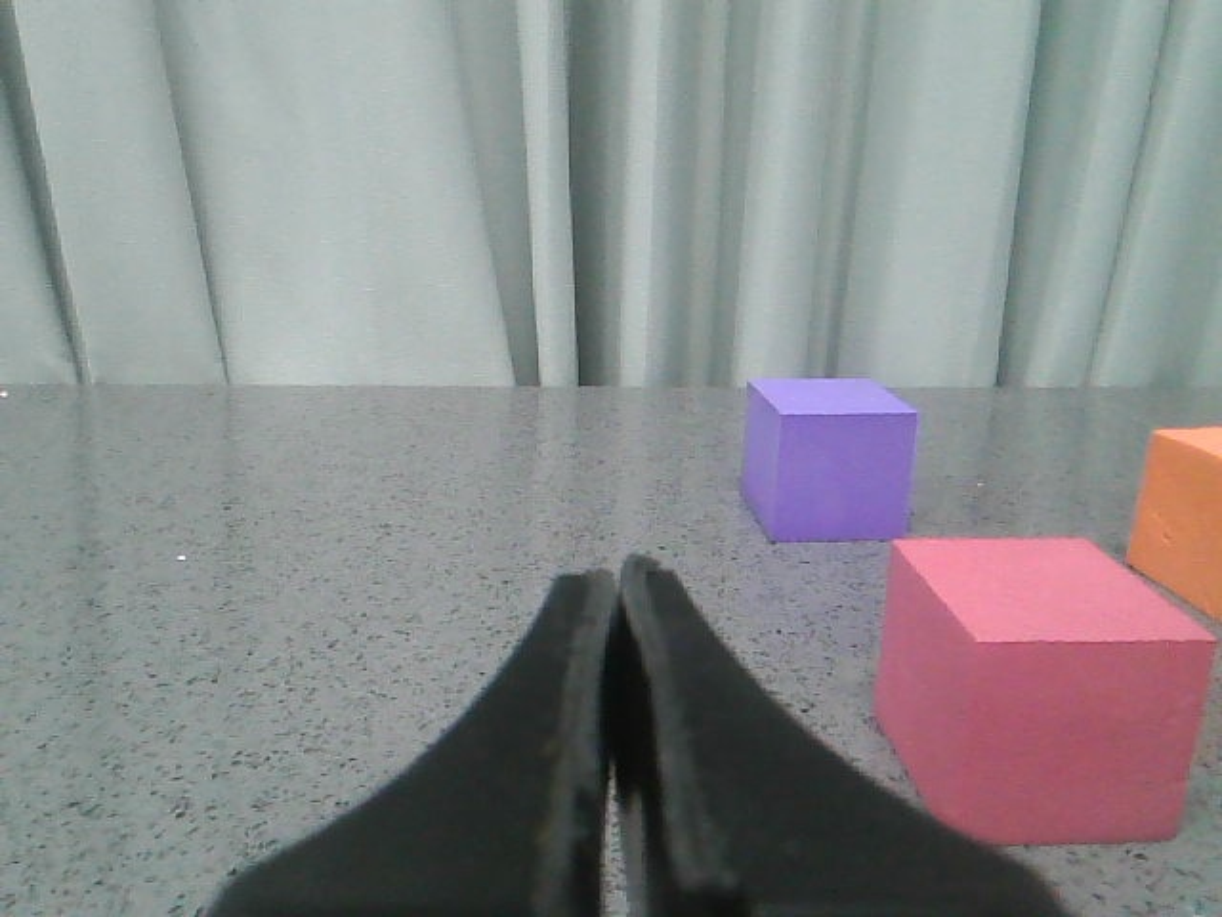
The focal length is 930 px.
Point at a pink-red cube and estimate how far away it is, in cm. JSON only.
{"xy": [1041, 684], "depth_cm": 22.7}
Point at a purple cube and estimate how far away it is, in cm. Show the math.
Location: (831, 457)
Endpoints: (743, 460), (913, 460)
Apparent size = 913 - 743 = 170 px
Physical size ≈ 7.9 cm
Distance from the camera = focal length * physical size / apparent size = 930 * 7.9 / 170 = 43.2 cm
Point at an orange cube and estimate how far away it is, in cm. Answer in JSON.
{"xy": [1184, 518], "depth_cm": 37.0}
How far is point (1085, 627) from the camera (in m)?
0.230
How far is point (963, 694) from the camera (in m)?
0.232
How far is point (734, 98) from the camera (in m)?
0.648
